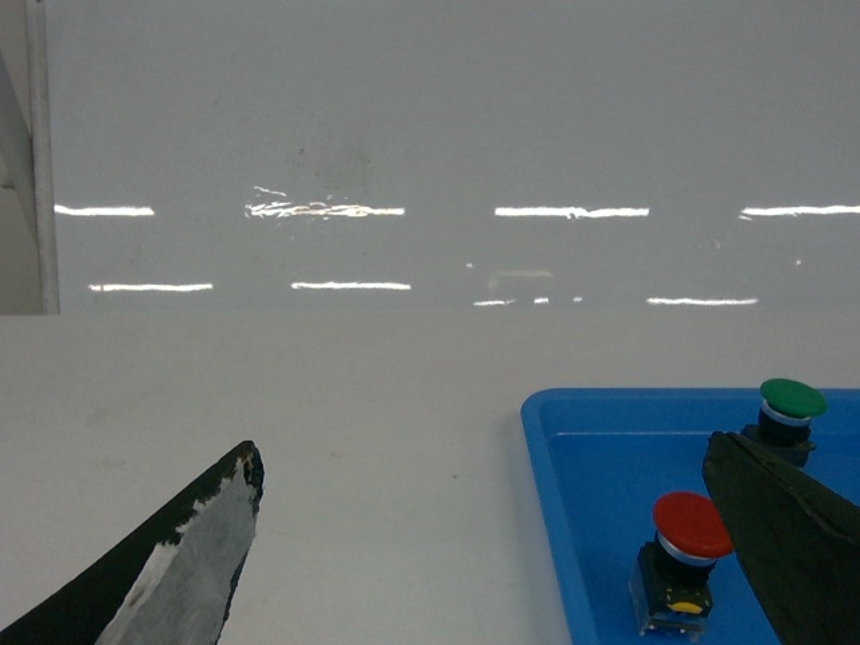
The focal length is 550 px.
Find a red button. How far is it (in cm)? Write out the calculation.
Position in the image: (688, 520)
Edges: (674, 492), (705, 557)
Span in the image = √((705 − 674)² + (557 − 492)²) = 72 px
Actual span ≈ 3.5 cm
Distance = focal length × actual span ÷ span in the image = 550 × 3.5 ÷ 72 = 26.7 cm
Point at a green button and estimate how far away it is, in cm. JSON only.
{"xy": [789, 397], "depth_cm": 35.1}
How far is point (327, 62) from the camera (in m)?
0.597
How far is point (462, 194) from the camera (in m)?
0.628
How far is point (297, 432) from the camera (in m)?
0.442
